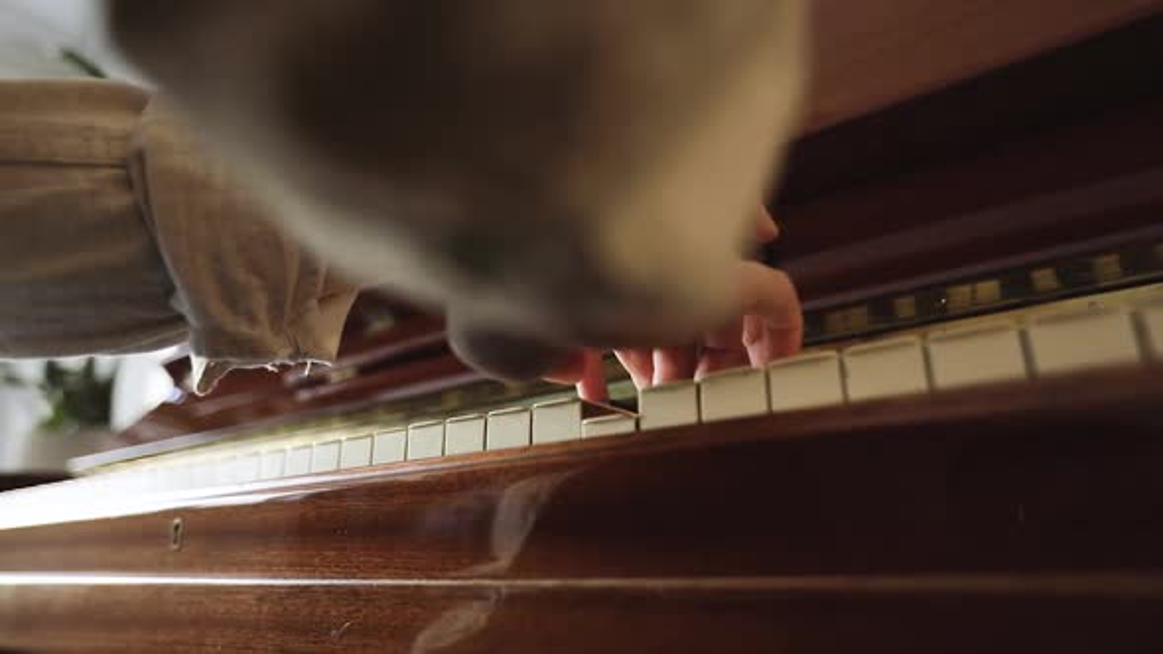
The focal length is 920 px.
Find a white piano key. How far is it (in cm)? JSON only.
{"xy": [1083, 339], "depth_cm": 19.2}
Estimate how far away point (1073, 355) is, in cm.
19.1
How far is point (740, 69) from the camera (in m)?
0.106
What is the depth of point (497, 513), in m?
0.259
